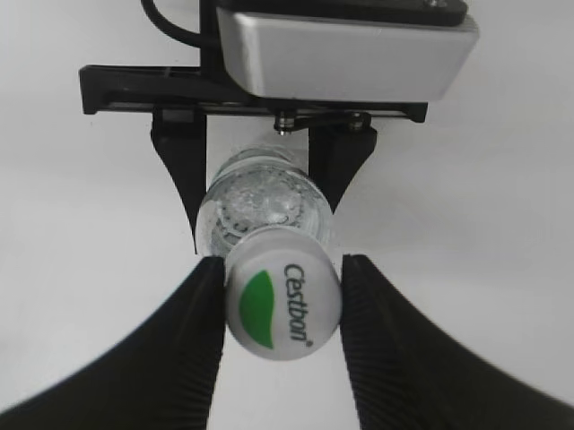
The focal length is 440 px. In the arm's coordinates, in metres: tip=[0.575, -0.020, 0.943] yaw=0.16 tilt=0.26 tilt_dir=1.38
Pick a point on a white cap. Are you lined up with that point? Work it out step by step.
White cap: pixel (283, 287)
Where the gripper would land: (285, 290)
Error right in the image ≈ -0.002 m
Error up in the image ≈ 0.007 m
Image right, in the arm's axes = (cos(yaw), sin(yaw)) = (cos(0.16), sin(0.16)) = (0.987, 0.159)
Image up, in the arm's axes = (-sin(yaw), cos(yaw)) = (-0.159, 0.987)
Move = error right * image right + error up * image up = -0.002 * (0.987, 0.159) + 0.007 * (-0.159, 0.987) = (-0.003, 0.007) m
Target = tip + move = (0.575, -0.020) + (-0.003, 0.007) = (0.572, -0.013) m
Length of the move = sqrt((-0.003)^2 + 0.007^2) = 0.008 m
Lined up (within 0.02 m)? 0.008 < 0.02, so yes
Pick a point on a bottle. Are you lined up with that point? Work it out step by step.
Bottle: pixel (264, 217)
Where the gripper would land: (285, 290)
Error right in the image ≈ -0.003 m
Error up in the image ≈ 0.013 m
Image right, in the arm's axes = (cos(yaw), sin(yaw)) = (cos(0.16), sin(0.16)) = (0.987, 0.159)
Image up, in the arm's axes = (-sin(yaw), cos(yaw)) = (-0.159, 0.987)
Move = error right * image right + error up * image up = -0.003 * (0.987, 0.159) + 0.013 * (-0.159, 0.987) = (-0.005, 0.012) m
Target = tip + move = (0.575, -0.020) + (-0.005, 0.012) = (0.570, -0.008) m
Length of the move = sqrt((-0.005)^2 + 0.012^2) = 0.013 m
Lined up (within 0.02 m)? 0.013 < 0.02, so yes
